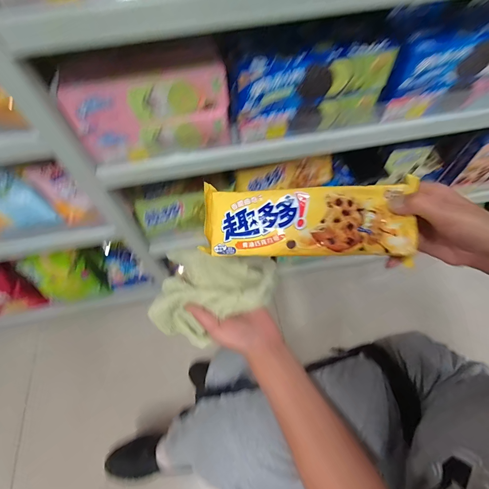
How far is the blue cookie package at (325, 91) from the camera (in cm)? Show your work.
Edge pixels: (231, 99), (389, 75)
Actual span ≈ 23.2 cm
Span in pixels = √((389 − 231)² + (99 − 75)²) = 160 px
Focal length ≈ 280 px
Distance = focal length × actual span / span in pixels = 280 × 23.2 / 160 = 40.6 cm
